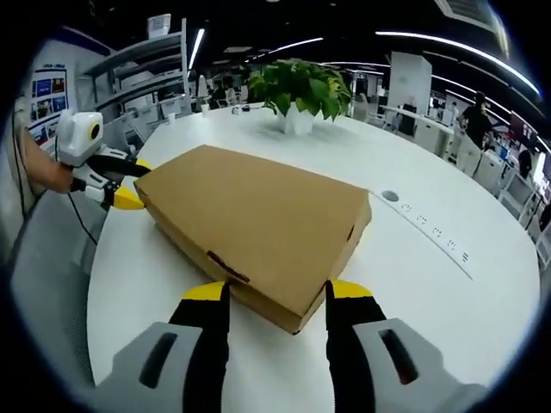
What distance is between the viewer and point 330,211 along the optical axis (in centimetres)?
14.8

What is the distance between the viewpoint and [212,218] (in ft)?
0.485

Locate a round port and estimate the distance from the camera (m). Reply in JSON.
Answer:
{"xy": [388, 197], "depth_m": 0.324}

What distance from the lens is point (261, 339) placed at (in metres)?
0.144

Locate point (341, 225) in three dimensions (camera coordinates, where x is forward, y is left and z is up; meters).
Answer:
(0.136, -0.051, -0.018)

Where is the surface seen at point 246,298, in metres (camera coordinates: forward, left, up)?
(0.118, 0.022, -0.070)

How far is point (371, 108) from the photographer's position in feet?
14.310

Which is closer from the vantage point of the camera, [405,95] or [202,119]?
[202,119]

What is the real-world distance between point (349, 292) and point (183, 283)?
19.7 centimetres

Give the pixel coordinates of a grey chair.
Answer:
(43, 258)

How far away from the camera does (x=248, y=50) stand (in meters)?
4.618

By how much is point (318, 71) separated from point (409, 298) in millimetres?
642

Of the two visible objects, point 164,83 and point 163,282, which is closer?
point 163,282

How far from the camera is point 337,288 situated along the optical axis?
0.091 metres

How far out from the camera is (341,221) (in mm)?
139

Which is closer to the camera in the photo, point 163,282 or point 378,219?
point 163,282

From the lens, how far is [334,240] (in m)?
0.125

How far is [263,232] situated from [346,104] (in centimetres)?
63.7

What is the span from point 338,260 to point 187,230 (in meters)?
0.121
